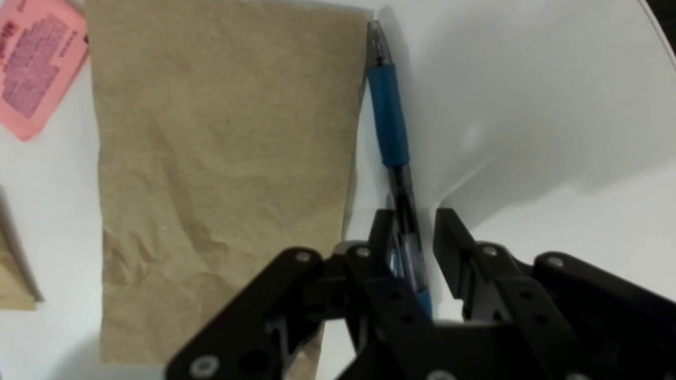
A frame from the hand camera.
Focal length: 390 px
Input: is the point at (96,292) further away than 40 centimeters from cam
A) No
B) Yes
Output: A
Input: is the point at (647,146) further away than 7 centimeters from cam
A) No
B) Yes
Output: B
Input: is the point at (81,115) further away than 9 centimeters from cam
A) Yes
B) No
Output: A
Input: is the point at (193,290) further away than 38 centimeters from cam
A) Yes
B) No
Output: B
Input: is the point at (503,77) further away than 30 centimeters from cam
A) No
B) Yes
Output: A
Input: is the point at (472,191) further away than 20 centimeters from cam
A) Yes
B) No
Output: B
